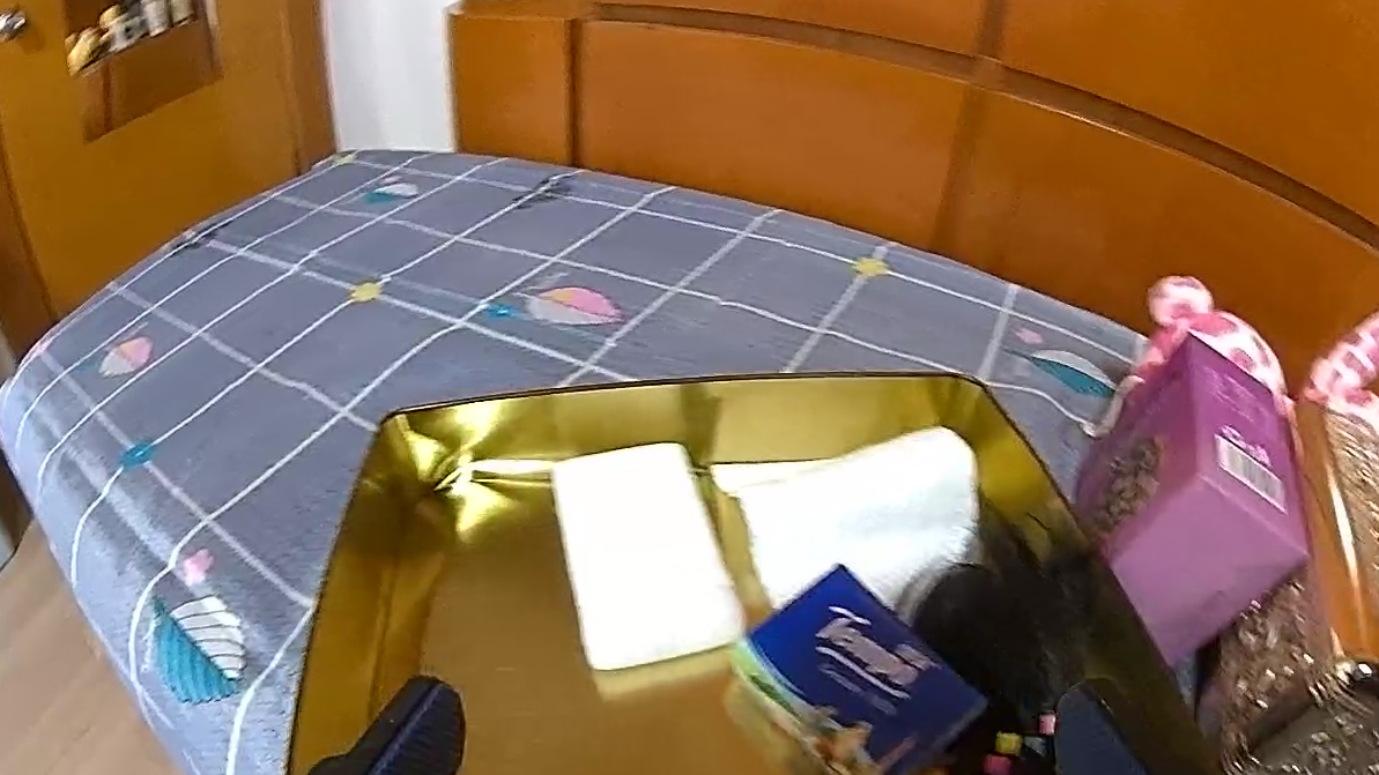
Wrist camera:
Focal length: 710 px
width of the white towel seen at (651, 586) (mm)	58
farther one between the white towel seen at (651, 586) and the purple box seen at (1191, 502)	white towel
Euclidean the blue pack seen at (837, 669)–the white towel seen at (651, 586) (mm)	77
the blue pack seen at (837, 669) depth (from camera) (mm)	228
